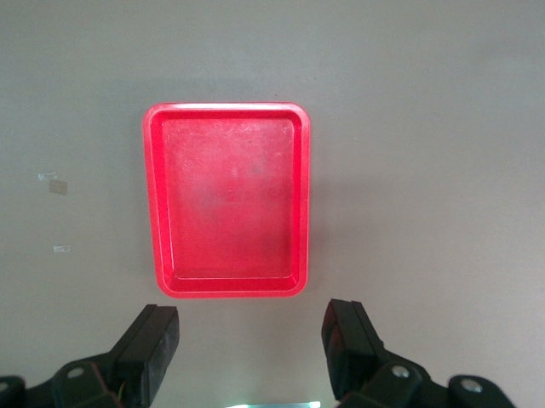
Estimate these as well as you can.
[INFO] measured distance point (85, 117) to the empty red tray near (230, 200): 274 mm
[INFO] the empty red tray near (230, 200) depth: 572 mm
[INFO] point (442, 364) distance from viewpoint: 657 mm
[INFO] point (95, 14) camera depth: 505 mm
[INFO] point (372, 22) to point (95, 14) straight line: 431 mm
[INFO] farther target (point (392, 89), point (429, 348)): point (429, 348)
